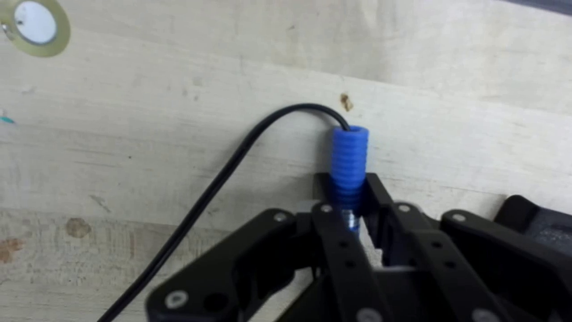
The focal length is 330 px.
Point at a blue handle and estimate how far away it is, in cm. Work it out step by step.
Pixel: (350, 156)
Edge pixels: (331, 166), (365, 169)
Span in the image = √((365 − 331)² + (169 − 166)²) = 34 px
Actual span ≈ 1.6 cm
Depth = focal length × actual span / span in the image = 330 × 1.6 / 34 = 15.5 cm
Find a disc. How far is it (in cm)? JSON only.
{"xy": [35, 25], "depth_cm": 13.7}
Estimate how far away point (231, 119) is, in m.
0.16
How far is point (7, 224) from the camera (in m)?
0.17
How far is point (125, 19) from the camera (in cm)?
13.8
